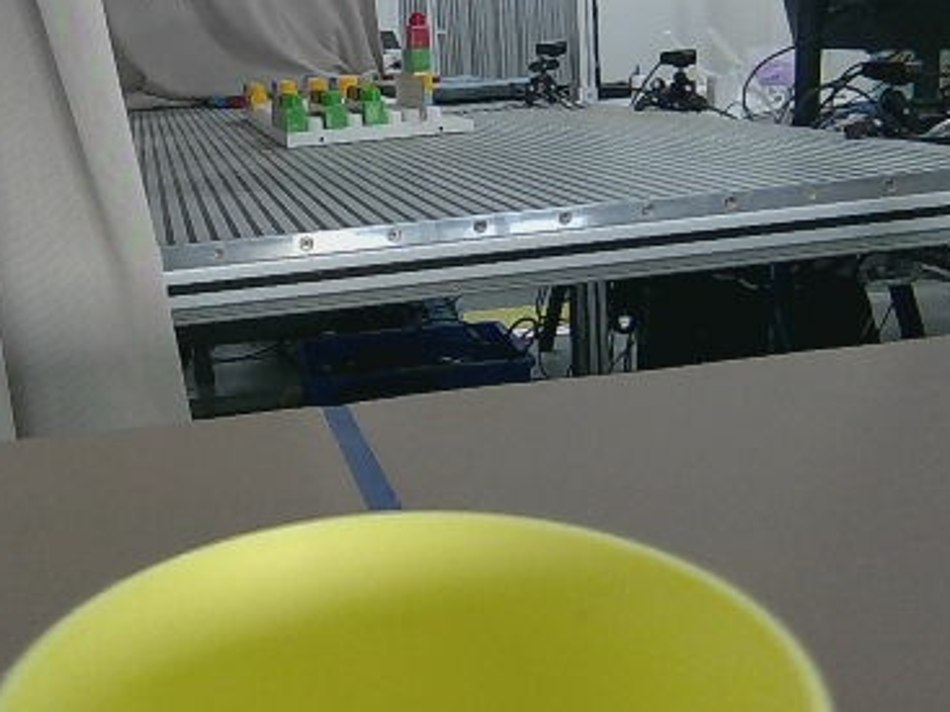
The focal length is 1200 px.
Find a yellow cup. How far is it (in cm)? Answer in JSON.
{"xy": [376, 674], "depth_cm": 17.0}
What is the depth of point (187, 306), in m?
1.025
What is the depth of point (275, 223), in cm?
112.4
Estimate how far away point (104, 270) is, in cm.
96.3
